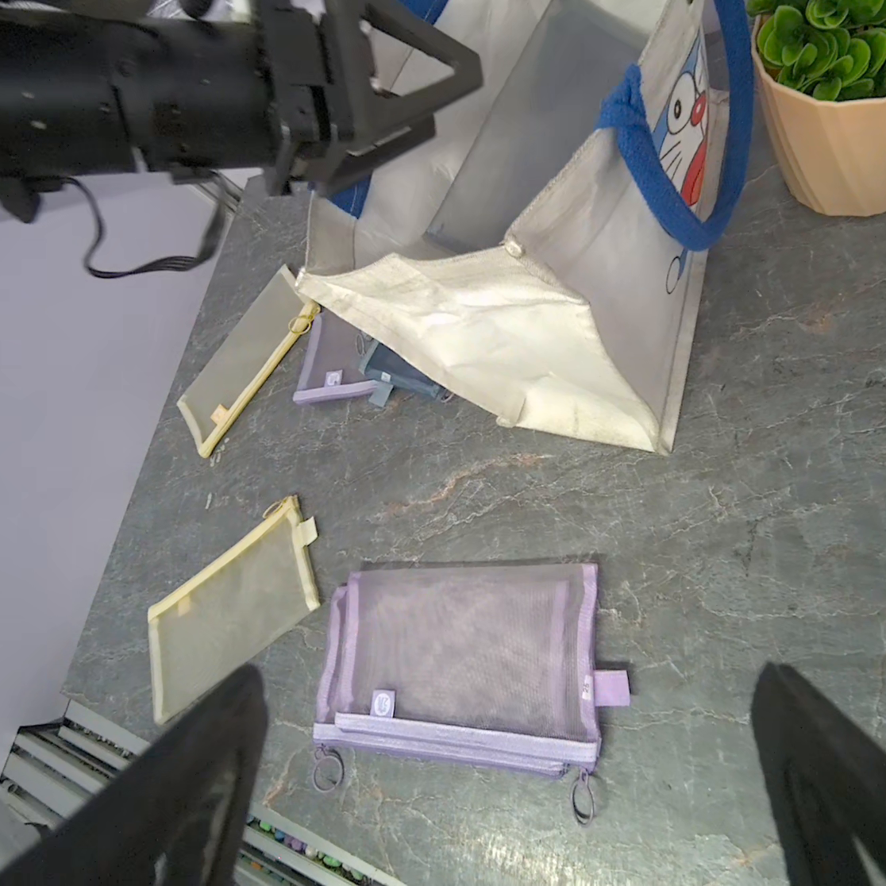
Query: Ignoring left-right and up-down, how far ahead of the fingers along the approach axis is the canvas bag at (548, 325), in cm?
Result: 22 cm from the fingertips.
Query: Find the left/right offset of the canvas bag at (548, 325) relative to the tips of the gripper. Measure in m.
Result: It comes to 0.02 m to the right.
